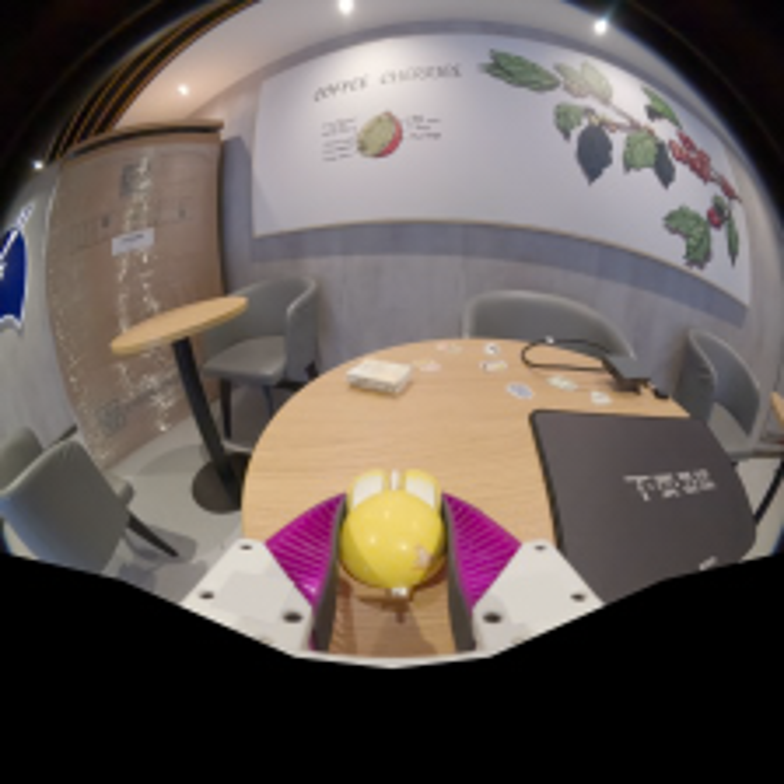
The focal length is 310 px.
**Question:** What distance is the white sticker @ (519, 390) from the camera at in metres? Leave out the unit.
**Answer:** 0.353

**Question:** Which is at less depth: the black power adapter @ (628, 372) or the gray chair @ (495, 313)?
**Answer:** black power adapter

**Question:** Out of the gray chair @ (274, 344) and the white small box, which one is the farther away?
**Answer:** gray chair

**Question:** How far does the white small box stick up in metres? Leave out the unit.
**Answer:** 0.018

